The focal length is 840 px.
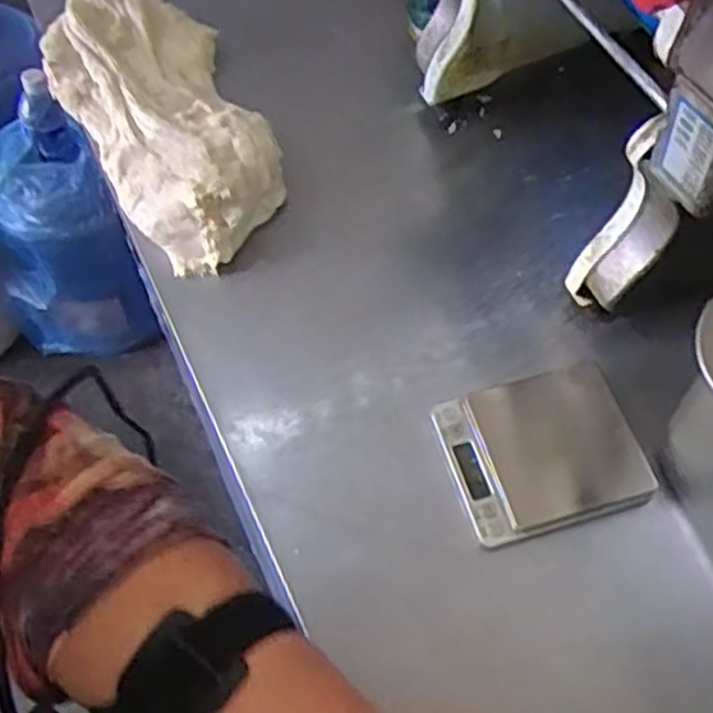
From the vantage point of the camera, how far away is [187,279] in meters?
0.639

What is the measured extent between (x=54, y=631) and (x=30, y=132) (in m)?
0.993

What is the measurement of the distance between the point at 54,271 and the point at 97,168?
0.689 ft

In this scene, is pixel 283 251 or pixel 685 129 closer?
pixel 685 129

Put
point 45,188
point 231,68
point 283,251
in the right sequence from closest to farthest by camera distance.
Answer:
point 283,251, point 231,68, point 45,188

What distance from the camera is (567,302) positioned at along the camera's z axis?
2.109 ft

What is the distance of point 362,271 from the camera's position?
668 mm

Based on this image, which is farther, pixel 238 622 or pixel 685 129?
pixel 685 129

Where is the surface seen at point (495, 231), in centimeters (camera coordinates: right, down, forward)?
(11.3, -10.2, 68.5)

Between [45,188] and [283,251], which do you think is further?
[45,188]

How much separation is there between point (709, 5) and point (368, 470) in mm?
338

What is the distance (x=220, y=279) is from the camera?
25.42 inches

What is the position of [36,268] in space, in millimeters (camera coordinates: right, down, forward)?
(-485, -133, 1254)

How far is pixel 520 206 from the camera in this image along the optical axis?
69.9cm

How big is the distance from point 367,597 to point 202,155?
0.346 metres

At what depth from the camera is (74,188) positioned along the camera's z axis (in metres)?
1.144

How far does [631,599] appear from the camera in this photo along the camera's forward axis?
1.763 feet

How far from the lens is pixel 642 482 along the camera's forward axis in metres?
0.563

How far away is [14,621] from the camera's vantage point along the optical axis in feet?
0.970

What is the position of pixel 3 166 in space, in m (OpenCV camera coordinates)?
(-0.495, -0.266, 1.158)

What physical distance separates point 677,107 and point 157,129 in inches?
15.39

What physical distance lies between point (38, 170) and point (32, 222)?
0.073 m

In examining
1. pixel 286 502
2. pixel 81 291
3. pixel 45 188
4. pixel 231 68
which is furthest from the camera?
pixel 81 291
